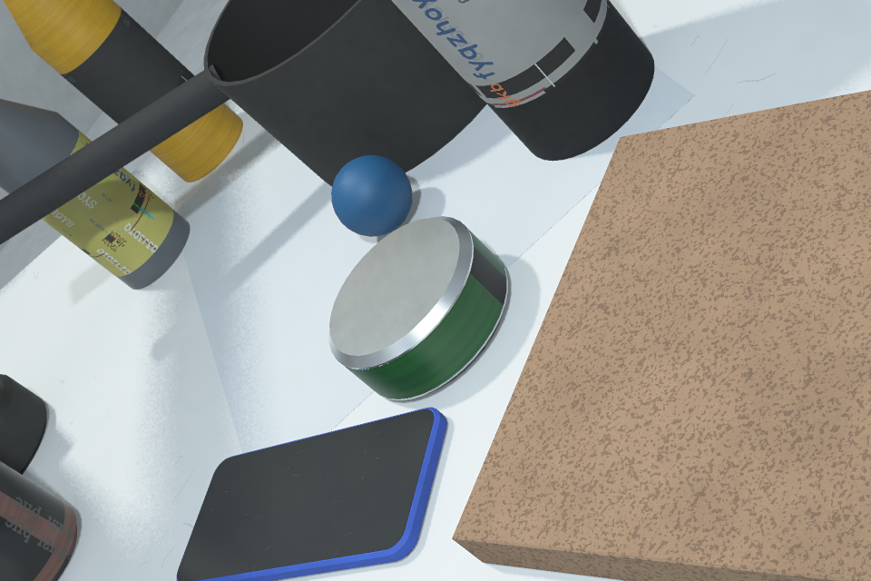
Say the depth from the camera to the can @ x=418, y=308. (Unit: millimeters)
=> 568mm
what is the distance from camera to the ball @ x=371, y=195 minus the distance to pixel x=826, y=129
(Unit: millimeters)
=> 175mm
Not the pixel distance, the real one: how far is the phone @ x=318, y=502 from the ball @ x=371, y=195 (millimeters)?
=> 168mm
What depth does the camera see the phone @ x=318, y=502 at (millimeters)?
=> 578mm
